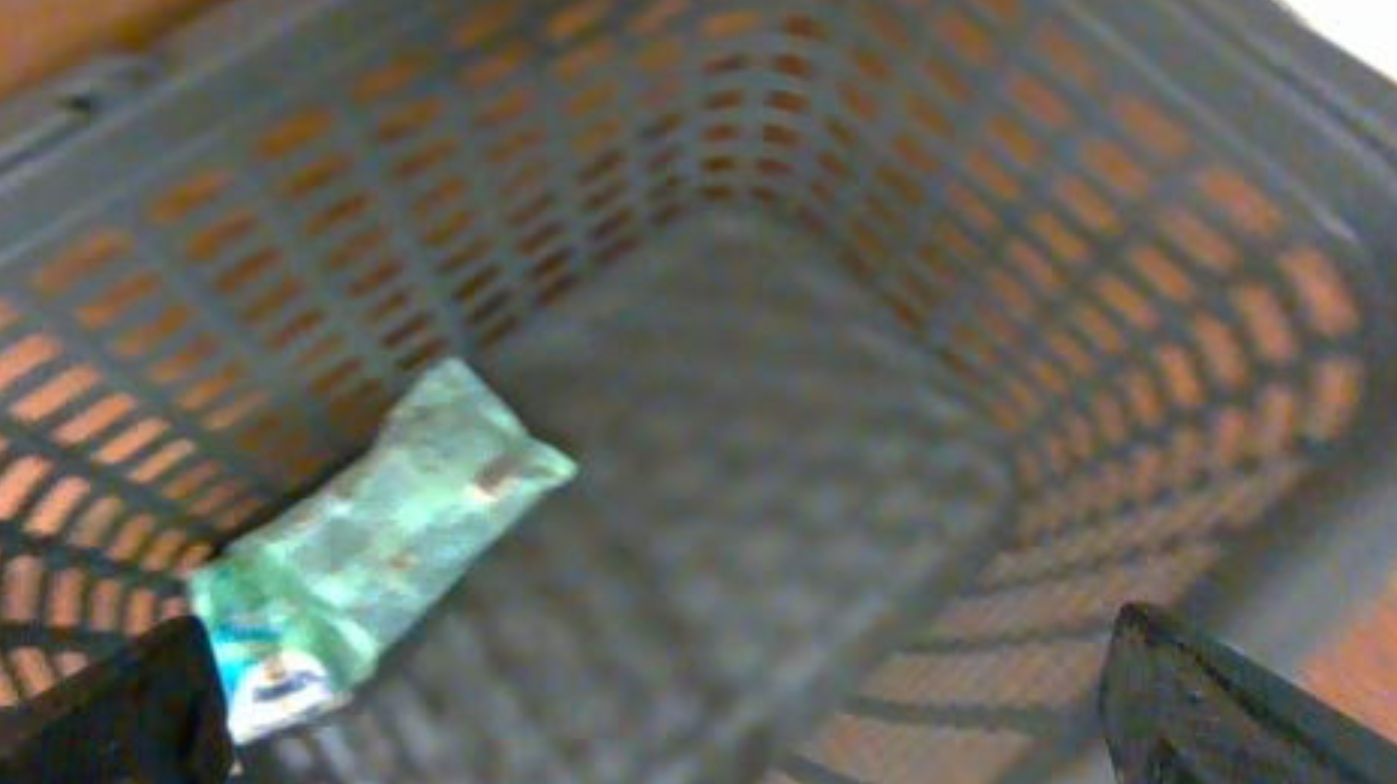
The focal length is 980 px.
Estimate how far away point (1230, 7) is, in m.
0.270
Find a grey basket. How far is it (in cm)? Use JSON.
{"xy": [989, 283], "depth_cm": 41.7}
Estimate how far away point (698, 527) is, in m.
0.460
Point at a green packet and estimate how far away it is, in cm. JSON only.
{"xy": [322, 584], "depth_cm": 41.5}
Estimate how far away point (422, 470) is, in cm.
44.0
